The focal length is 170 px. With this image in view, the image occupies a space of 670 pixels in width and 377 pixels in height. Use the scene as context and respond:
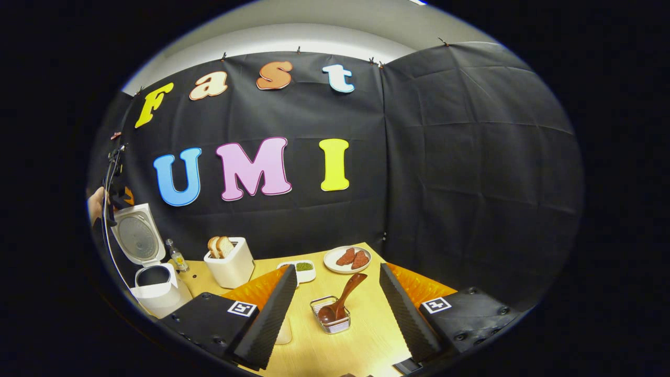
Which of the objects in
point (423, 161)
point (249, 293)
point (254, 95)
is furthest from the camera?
point (423, 161)

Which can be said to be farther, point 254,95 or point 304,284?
point 254,95

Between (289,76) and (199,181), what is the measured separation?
81.8cm

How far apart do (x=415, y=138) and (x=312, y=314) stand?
3.439ft

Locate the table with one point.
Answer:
(366, 340)

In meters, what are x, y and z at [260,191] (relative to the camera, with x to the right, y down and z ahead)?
(-0.360, -0.005, 0.743)

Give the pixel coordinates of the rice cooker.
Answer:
[152, 285]

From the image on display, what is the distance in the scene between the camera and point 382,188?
1024 millimetres

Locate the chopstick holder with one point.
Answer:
(331,320)

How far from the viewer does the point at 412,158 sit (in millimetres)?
888

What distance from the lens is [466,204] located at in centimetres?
63.5

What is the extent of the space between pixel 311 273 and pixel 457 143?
952 mm

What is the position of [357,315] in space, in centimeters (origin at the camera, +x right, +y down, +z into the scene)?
(5.9, 38.0, 33.4)

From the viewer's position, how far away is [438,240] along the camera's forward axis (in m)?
0.764

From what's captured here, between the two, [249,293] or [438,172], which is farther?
[438,172]

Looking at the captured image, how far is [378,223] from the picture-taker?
3.418 feet

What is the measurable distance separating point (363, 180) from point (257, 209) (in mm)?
604

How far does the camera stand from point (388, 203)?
1.033 meters

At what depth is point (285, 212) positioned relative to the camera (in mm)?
800

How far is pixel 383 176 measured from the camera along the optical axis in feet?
3.348
